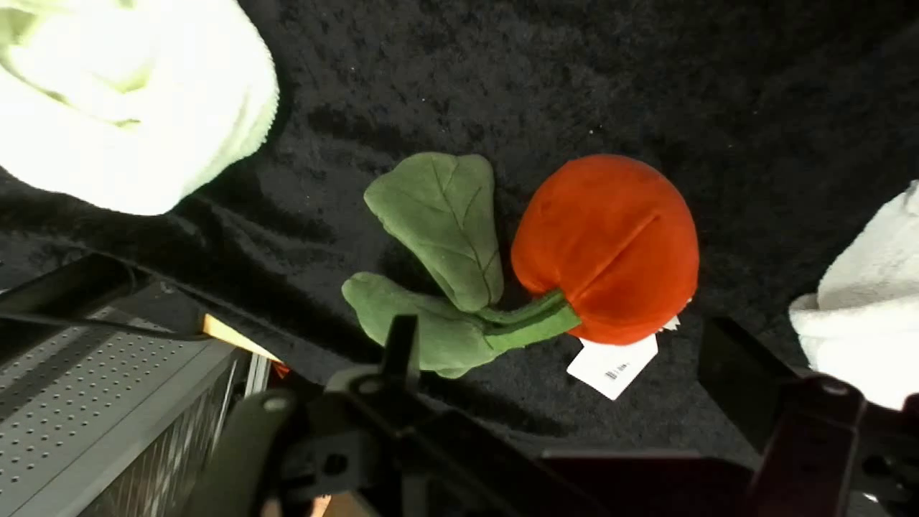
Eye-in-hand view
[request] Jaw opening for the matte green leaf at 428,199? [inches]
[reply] 3 inches.
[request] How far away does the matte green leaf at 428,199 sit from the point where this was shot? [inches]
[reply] 9 inches.
